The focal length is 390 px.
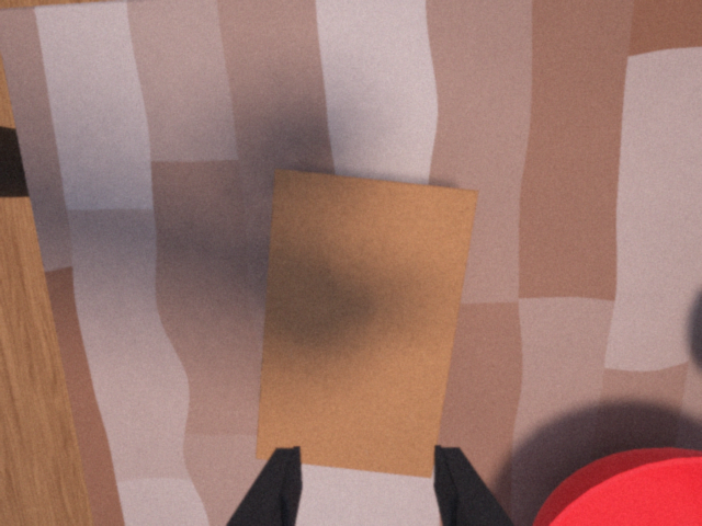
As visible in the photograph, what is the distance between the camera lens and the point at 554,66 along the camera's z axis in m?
0.20

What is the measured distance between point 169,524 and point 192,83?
27.0 cm

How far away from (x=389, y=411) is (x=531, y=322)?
0.10m

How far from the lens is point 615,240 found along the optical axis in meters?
0.21

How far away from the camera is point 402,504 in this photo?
0.25 m

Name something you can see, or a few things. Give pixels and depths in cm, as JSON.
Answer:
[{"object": "box", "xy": [361, 319], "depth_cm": 18.9}]

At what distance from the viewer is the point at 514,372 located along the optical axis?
0.23 m

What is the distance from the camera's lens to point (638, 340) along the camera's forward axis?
0.22 meters

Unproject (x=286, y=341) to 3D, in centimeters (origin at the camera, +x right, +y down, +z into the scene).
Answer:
(-3.1, 3.8, 19.2)

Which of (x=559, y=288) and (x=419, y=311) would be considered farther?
(x=559, y=288)

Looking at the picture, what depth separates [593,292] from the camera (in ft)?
0.72

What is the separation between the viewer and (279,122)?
0.21 metres

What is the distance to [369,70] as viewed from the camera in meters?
0.20

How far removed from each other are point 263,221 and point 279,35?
0.10m

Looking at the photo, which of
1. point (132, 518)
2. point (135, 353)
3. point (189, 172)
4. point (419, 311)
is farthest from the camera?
point (132, 518)

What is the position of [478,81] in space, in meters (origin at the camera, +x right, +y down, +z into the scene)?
(0.065, -0.093, 0.200)

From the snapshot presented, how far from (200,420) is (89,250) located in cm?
11.9

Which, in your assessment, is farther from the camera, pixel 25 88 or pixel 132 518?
pixel 132 518
